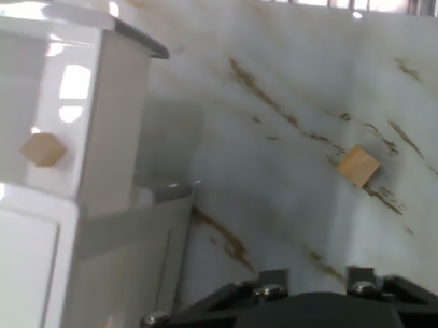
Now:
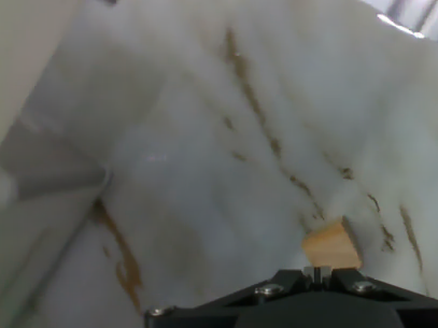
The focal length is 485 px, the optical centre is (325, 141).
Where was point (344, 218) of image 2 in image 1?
[357, 145]
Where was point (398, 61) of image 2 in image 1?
[347, 32]
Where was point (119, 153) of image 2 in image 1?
[194, 170]
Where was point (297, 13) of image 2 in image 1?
[270, 30]
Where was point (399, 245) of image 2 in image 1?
[400, 147]
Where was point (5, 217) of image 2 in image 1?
[151, 216]
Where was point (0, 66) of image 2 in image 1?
[126, 111]
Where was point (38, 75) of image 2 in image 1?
[141, 118]
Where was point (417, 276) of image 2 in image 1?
[421, 163]
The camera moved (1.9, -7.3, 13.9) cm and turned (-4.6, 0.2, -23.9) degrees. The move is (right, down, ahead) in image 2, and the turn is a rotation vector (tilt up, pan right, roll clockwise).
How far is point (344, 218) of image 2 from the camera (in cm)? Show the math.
In image 1: (357, 145)
Lens distortion: small
With the camera's turn undone = (357, 145) rotated by (4.6, -0.2, 23.9) degrees = (359, 119)
Parallax in y = 119 - 218 = -99 px
Pixels from centre = 119 - 141 = -22 px
Depth = (focal length * move down - pixels from centre * move ahead) / parallax = (485 * (-7.3) - (-22) * 13.9) / (-99) = (-3540.5 - (-305.8)) / (-99) = -3234.7 / (-99) = 32.7 cm
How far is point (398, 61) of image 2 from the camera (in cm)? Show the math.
In image 1: (347, 32)
Lens distortion: small
With the camera's turn undone = (347, 32) rotated by (4.6, -0.2, 23.9) degrees = (397, 10)
Parallax in y = 10 - 61 = -51 px
Pixels from centre = 10 - 141 = -131 px
Depth = (focal length * move down - pixels from centre * move ahead) / parallax = (485 * (-7.3) - (-131) * 13.9) / (-51) = (-3540.5 - (-1820.9)) / (-51) = -1719.6 / (-51) = 33.7 cm
